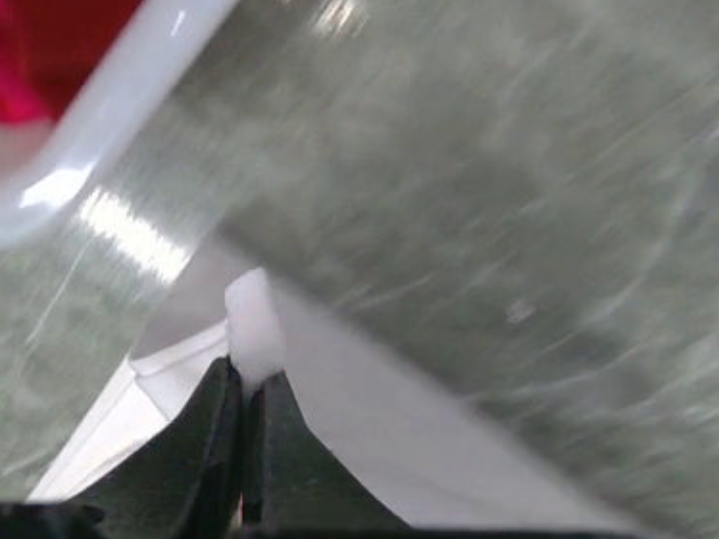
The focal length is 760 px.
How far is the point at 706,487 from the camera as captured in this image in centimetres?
29.1

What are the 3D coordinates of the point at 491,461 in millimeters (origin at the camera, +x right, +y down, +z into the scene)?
(48, 71, 284)

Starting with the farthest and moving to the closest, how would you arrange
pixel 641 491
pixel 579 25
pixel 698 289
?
pixel 641 491 → pixel 698 289 → pixel 579 25

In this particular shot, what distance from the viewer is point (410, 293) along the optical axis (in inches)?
10.64

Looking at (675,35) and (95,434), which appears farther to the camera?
(95,434)

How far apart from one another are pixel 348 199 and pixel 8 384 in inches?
5.91

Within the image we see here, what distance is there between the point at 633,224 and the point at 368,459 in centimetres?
12.3

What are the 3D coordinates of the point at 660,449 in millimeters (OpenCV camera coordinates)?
(110, 66, 286)

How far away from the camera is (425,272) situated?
0.880 feet

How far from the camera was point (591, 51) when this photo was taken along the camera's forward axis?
9.82 inches

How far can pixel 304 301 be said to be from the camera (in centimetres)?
27.0

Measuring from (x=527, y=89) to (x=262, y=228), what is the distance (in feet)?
0.326

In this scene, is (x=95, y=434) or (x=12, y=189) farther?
(x=95, y=434)

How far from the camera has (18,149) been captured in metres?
0.172

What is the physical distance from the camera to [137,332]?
0.274 meters

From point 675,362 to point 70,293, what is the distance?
22.0 cm

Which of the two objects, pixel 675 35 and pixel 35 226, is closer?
pixel 35 226

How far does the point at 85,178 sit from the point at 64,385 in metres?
0.154

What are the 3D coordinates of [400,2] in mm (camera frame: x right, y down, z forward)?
(13, -85, 245)

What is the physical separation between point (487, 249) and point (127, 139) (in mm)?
147

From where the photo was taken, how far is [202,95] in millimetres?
251

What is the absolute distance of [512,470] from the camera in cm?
28.5

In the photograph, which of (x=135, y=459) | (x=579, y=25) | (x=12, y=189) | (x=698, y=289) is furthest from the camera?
(x=698, y=289)
